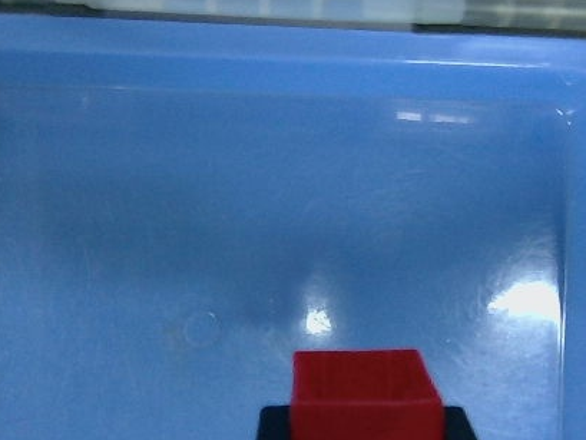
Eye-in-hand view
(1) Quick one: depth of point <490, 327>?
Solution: about 0.317 m
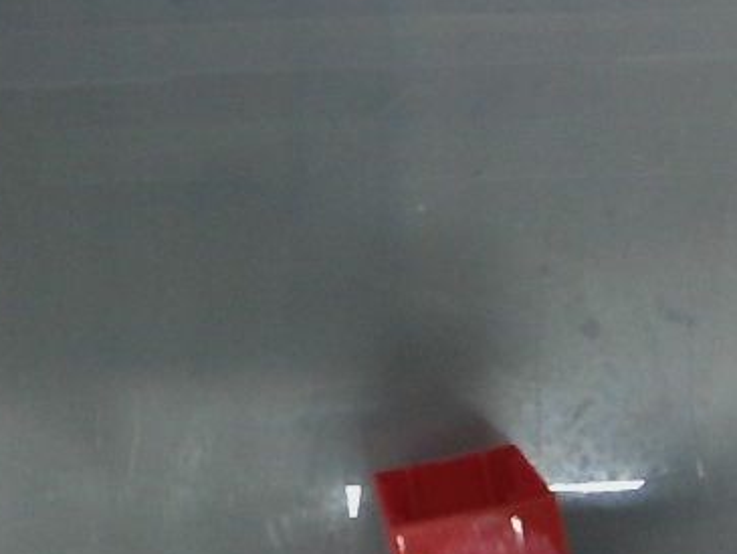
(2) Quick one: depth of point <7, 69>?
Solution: about 0.182 m
